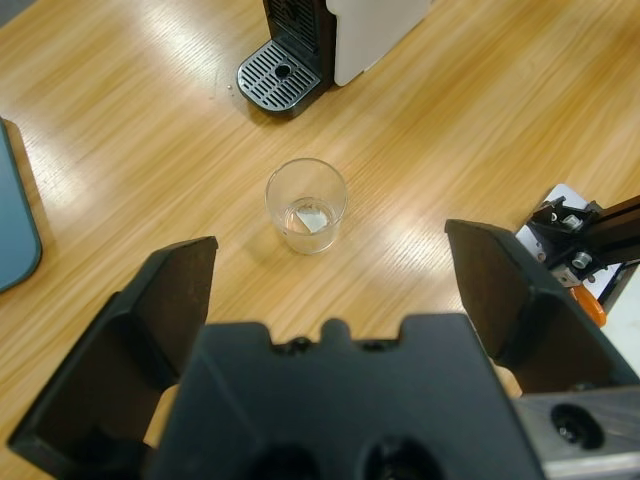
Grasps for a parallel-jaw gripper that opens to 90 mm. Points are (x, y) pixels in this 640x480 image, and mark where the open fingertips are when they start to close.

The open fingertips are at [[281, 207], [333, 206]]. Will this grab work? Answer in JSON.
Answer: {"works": false, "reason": "too_narrow"}

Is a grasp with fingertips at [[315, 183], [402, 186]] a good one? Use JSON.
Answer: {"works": false, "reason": "finger_hits_object"}

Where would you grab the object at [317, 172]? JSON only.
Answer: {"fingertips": [[259, 210], [354, 203]]}

